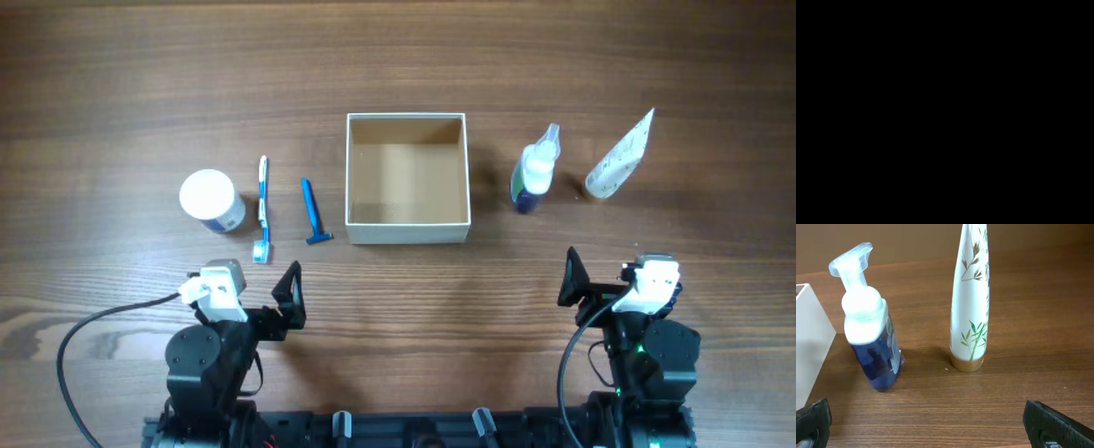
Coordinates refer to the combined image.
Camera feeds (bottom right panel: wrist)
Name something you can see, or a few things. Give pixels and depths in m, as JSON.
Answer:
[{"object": "blue pump bottle", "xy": [873, 336], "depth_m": 0.208}]

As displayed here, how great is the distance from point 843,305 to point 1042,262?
50.5 centimetres

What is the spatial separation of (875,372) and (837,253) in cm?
45.9

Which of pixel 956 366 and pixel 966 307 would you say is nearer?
pixel 966 307

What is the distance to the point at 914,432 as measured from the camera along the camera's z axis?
23.0cm

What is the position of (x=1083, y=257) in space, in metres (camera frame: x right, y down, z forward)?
(0.357, -0.203, 0.537)

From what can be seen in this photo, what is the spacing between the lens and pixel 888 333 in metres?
0.235

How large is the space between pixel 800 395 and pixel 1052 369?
13.33 inches

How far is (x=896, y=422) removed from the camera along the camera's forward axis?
239 mm

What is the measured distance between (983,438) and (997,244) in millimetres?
521

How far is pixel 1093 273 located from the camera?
470 mm

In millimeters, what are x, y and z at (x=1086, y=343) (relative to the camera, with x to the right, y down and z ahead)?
(215, 12, 317)

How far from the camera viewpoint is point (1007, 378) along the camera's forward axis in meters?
0.278

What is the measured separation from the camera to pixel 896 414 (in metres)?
0.246

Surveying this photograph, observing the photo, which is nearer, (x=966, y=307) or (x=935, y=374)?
(x=966, y=307)

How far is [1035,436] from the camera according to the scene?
8.9 centimetres

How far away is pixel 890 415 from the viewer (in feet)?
0.801

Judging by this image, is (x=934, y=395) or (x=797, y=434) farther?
(x=934, y=395)
